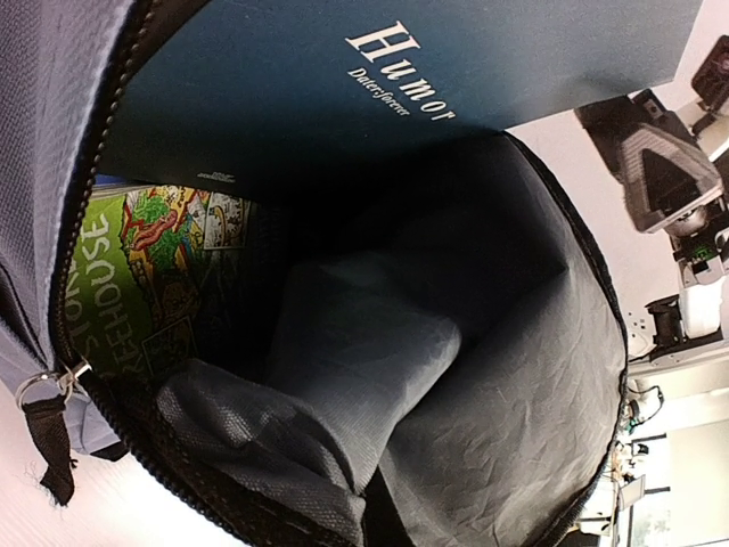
> If you measured straight from the spot at column 440, row 278 to the spot at column 649, row 350 with a ruler, what would you get?
A: 30 cm B: 50 cm C: 81 cm
B
> Range to the spot at column 649, row 350?
A: 71 cm B: 44 cm
B
> Please identify which of the spot at column 580, row 391 and the spot at column 643, row 255 is nearest the camera.
A: the spot at column 643, row 255 B: the spot at column 580, row 391
B
